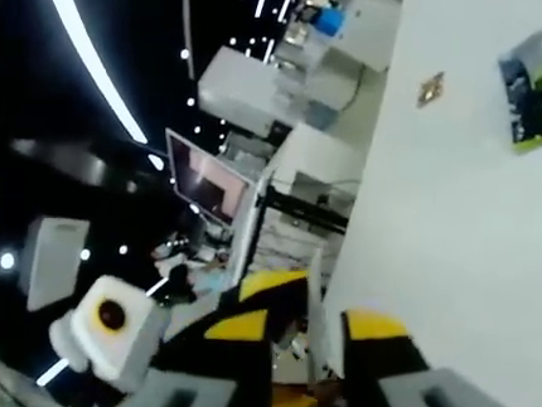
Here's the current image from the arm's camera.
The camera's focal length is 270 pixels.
Would you say the worktop @ (509, 261) lies more than 0.06 m from where the camera is?
yes
How far away does the small packet @ (430, 88) sit from the point where this was shot? In metres, please. Just the number.
0.37
In this picture, how far from the camera is the point at (480, 357)? In metres, please. Just the number.
0.14
what is distance of the point at (451, 95) to the camera
In metres, please. Just the number.
0.30
